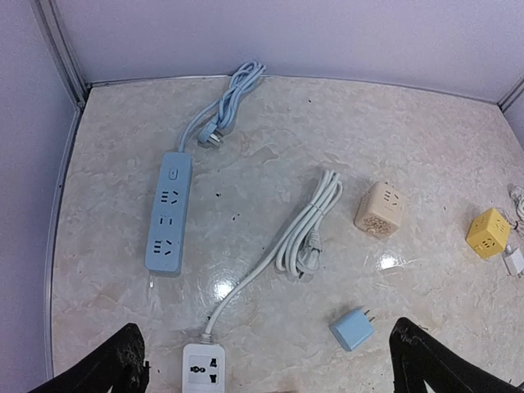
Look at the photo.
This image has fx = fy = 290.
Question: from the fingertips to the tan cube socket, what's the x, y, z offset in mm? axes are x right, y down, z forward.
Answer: (160, -34, 279)

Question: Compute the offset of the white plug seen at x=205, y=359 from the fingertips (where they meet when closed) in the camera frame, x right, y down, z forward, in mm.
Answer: (-67, 134, 195)

